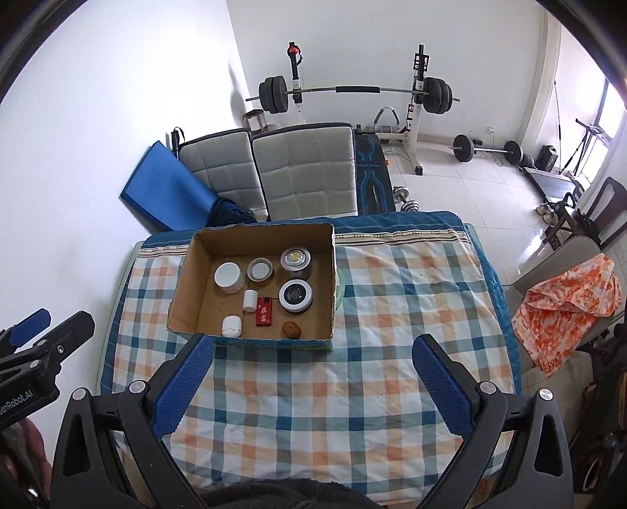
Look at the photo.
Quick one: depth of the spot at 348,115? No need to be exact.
About 185 cm
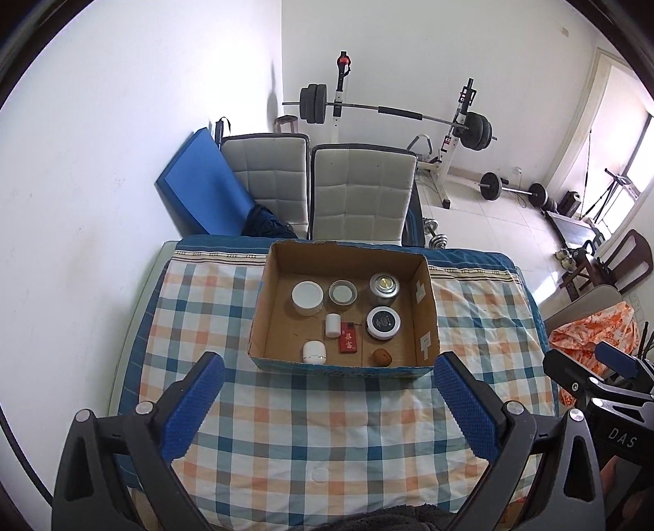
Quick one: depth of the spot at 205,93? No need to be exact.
About 74 cm
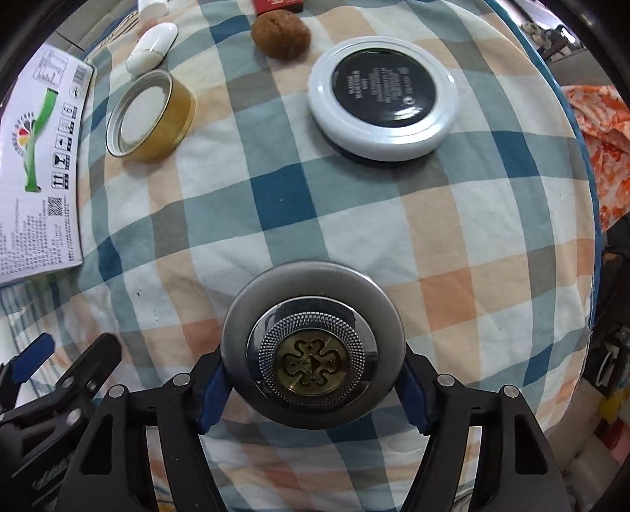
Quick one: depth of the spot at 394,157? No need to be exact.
About 10 cm
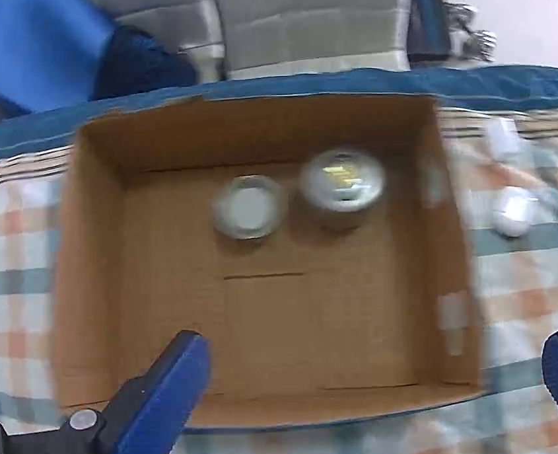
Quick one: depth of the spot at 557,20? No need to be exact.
About 135 cm
